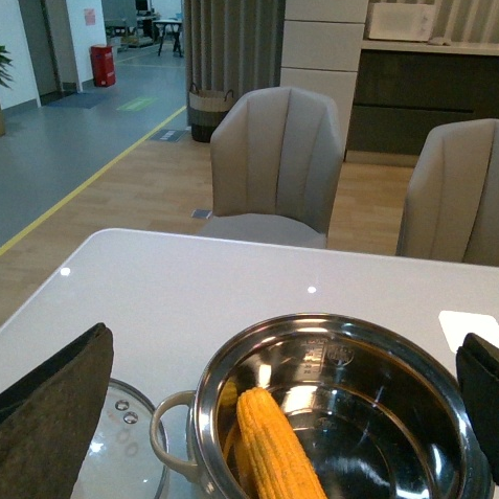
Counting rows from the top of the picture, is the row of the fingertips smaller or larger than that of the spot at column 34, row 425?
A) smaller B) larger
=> A
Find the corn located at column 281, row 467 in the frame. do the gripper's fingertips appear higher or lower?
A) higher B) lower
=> A
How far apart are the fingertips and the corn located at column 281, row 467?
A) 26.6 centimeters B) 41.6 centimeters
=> A
